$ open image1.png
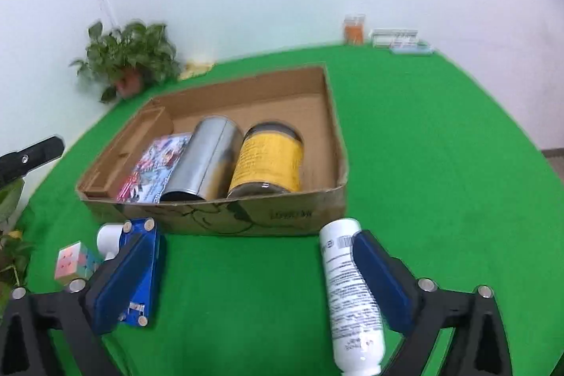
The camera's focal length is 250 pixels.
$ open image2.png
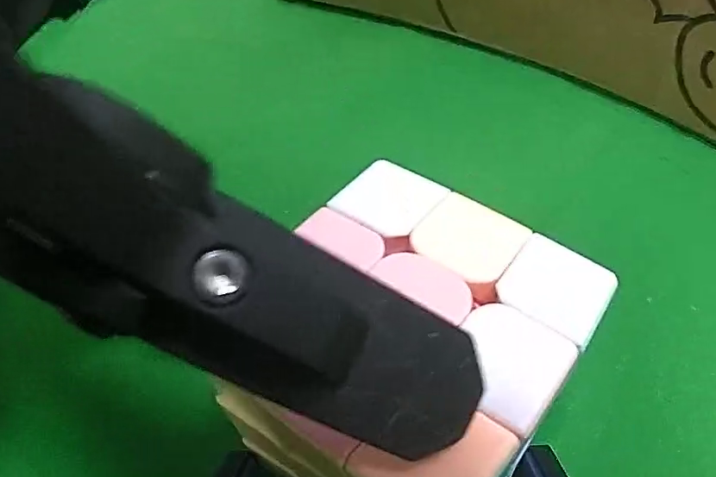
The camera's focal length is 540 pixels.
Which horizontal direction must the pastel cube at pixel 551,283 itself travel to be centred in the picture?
left
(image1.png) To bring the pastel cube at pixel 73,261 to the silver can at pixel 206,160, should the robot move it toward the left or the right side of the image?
right
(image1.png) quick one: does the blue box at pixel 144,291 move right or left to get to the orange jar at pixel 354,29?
right
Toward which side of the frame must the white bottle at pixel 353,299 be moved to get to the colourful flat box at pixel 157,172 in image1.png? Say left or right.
left
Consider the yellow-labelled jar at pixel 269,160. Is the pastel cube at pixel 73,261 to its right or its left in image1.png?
left
